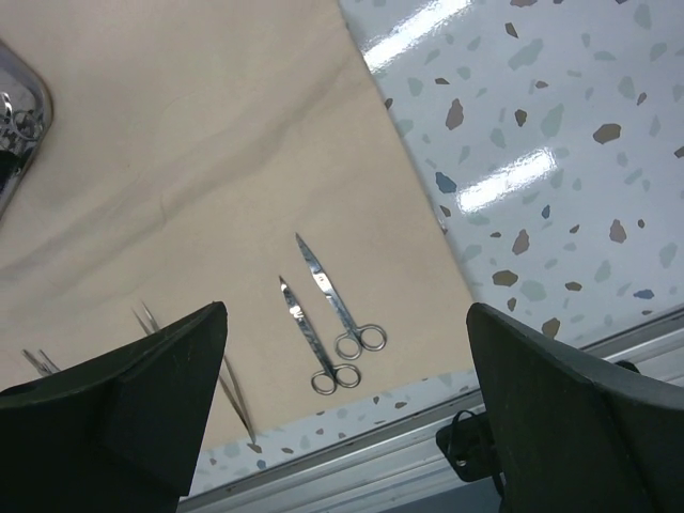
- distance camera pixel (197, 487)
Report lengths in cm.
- approx. 52.4 cm
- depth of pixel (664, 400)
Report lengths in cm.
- approx. 6.4 cm
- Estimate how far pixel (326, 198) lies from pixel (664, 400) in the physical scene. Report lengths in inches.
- approx. 12.3 in
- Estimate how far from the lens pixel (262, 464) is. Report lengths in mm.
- approx. 492 mm
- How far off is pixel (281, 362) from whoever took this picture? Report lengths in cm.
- approx. 42.9 cm
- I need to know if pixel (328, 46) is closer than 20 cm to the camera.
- no
